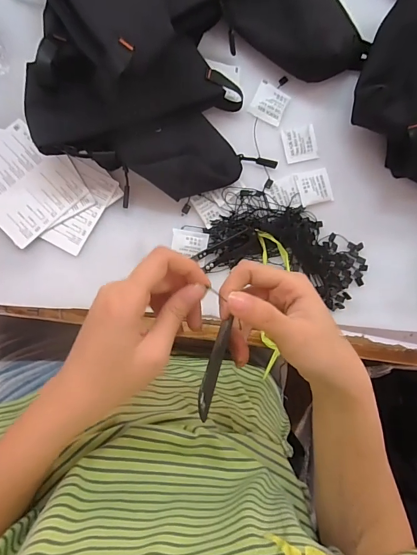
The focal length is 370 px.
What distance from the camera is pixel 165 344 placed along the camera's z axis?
9.85 inches

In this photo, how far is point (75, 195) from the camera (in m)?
0.39

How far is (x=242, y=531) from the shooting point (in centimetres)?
24.2

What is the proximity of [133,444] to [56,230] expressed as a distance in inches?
8.74

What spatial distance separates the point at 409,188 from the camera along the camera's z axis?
0.45 m

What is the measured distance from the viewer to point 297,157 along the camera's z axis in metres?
0.43

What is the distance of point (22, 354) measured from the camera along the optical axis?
0.47 m

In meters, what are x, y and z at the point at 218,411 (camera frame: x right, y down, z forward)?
(0.010, 0.131, 0.362)

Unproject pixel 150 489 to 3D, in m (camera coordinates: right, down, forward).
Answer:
(-0.045, 0.166, 0.290)

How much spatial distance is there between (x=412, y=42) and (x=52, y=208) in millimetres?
416

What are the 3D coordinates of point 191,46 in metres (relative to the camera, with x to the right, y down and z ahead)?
(-0.017, -0.231, 0.371)

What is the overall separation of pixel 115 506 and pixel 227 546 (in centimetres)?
8.4

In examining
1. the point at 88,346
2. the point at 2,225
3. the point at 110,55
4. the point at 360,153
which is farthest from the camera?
the point at 360,153

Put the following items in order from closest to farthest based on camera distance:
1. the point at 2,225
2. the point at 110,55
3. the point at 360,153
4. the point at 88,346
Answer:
the point at 88,346 < the point at 110,55 < the point at 2,225 < the point at 360,153

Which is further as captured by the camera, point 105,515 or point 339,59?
point 339,59

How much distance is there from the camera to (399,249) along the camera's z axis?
1.482 ft

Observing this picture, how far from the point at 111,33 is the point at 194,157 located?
130 mm

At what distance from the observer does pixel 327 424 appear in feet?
1.01

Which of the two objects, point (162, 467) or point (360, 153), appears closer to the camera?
point (162, 467)

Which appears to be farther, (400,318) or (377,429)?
(400,318)

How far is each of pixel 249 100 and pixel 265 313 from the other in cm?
28.8

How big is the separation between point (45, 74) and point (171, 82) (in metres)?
0.12

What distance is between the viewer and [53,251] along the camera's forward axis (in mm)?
381
